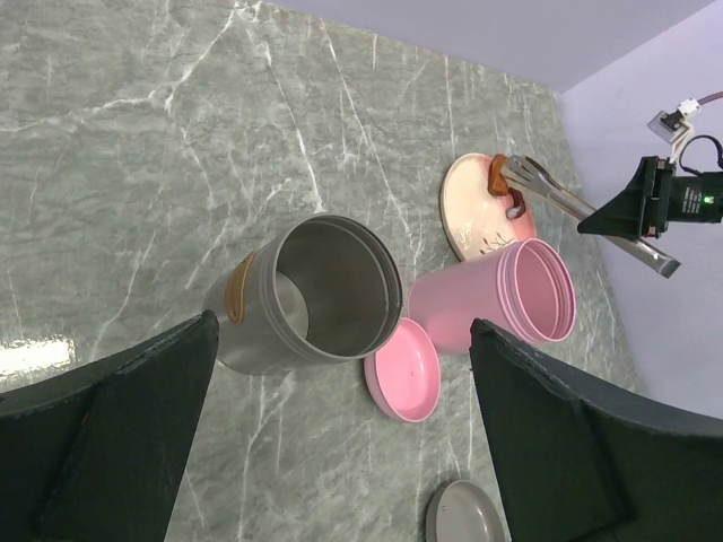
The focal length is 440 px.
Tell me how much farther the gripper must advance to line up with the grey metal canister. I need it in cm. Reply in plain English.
The grey metal canister lies ahead of the gripper tips, along the gripper axis, by 17.7 centimetres.
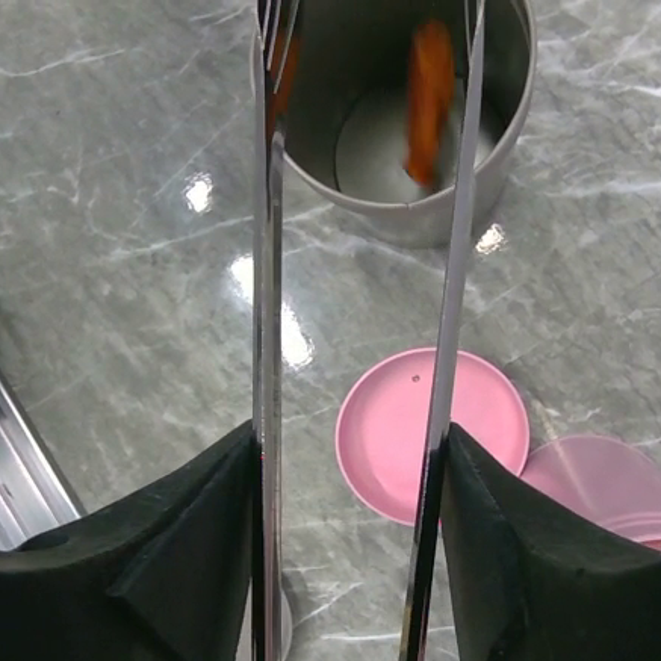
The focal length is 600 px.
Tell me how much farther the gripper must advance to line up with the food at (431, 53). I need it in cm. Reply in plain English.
The food at (431, 53) lies ahead of the gripper tips, along the gripper axis, by 21.8 centimetres.
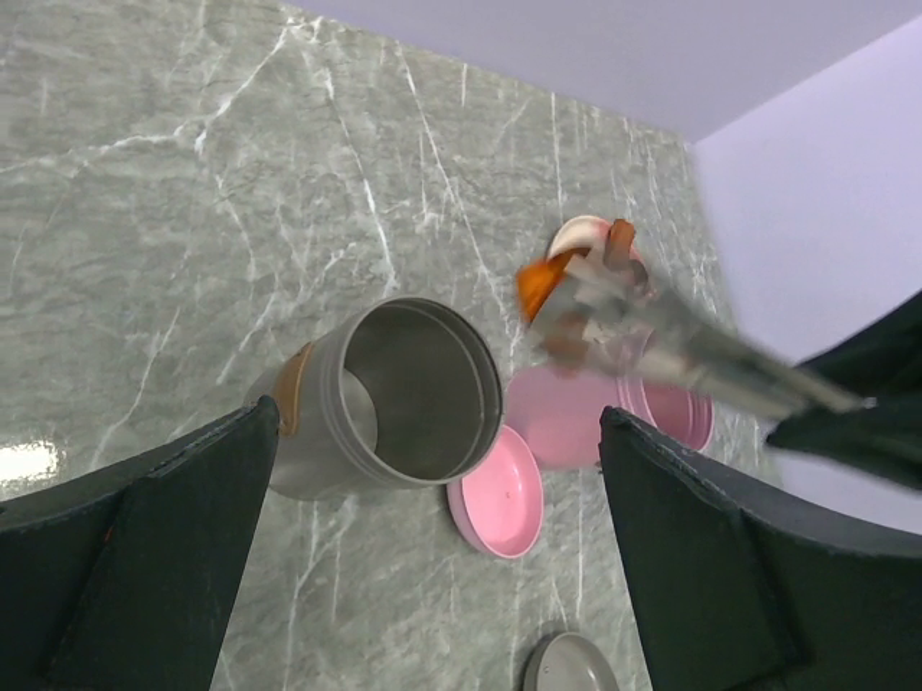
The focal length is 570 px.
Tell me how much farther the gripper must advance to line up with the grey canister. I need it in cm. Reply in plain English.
The grey canister lies ahead of the gripper tips, along the gripper axis, by 16.0 centimetres.
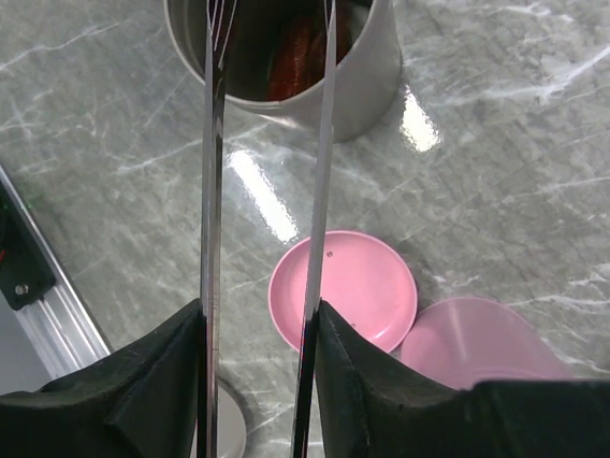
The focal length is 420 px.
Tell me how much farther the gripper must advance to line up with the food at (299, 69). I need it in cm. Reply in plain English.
The food at (299, 69) lies ahead of the gripper tips, along the gripper axis, by 21.7 centimetres.
